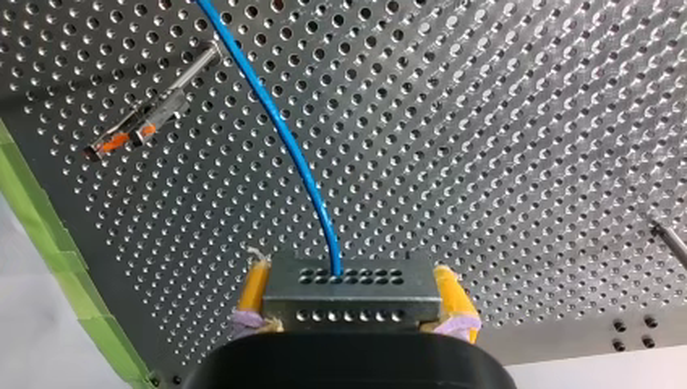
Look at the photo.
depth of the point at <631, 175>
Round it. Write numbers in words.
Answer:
Forty-one centimetres.
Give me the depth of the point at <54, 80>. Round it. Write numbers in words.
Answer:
Thirty-nine centimetres.
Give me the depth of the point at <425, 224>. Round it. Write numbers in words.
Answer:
Forty-five centimetres.
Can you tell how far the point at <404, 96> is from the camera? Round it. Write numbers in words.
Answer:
Thirty-eight centimetres.
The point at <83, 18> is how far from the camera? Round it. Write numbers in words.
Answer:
Thirty-seven centimetres.
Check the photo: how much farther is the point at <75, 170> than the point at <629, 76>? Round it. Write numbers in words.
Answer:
Seven centimetres.
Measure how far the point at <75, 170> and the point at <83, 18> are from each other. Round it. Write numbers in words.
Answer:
Fourteen centimetres.
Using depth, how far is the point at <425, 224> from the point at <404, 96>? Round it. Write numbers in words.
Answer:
Thirteen centimetres.
